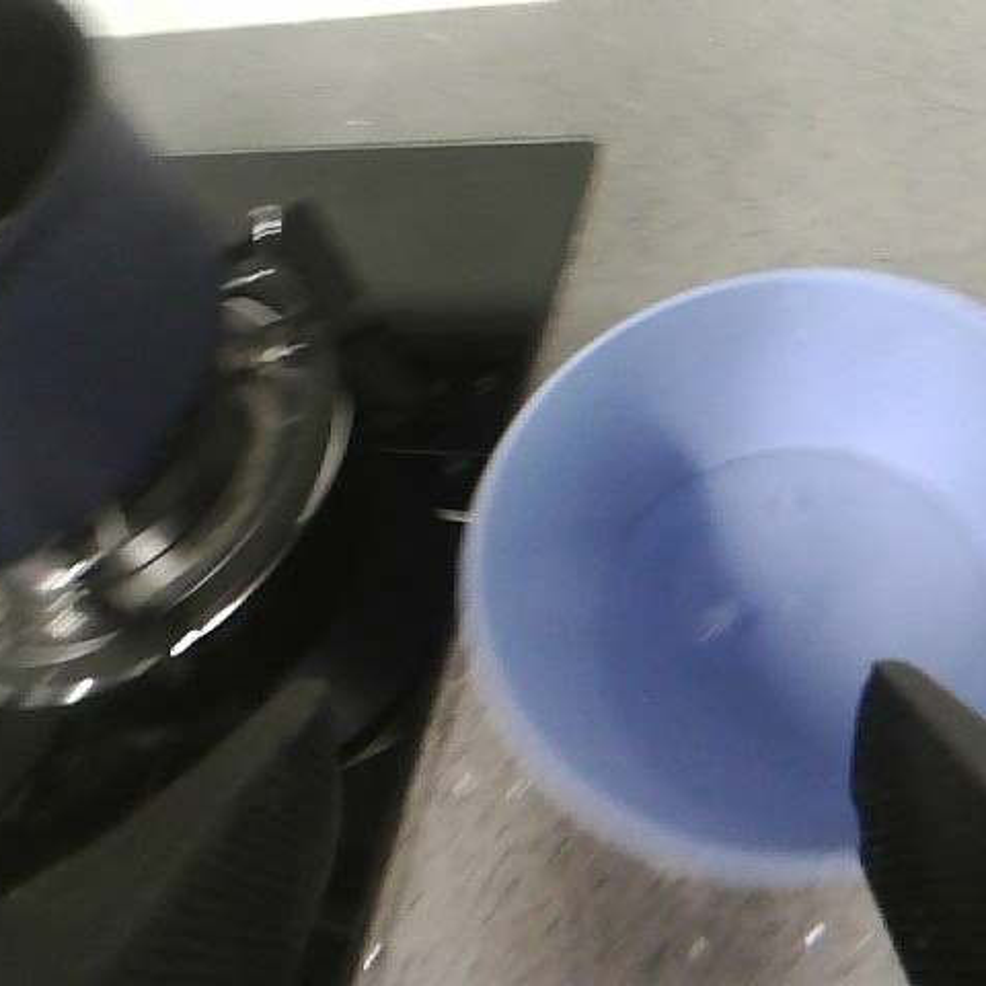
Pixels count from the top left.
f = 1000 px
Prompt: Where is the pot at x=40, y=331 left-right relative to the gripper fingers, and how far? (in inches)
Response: Estimate: 5.3 inches left.

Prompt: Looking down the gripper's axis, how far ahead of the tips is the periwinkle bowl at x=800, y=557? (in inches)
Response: Around 6.5 inches forward.

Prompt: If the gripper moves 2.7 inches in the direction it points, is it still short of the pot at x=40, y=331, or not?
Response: Yes

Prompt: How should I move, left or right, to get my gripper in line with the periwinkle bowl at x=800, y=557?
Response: Right, I think.

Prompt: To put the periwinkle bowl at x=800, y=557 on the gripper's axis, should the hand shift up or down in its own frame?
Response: Move down.

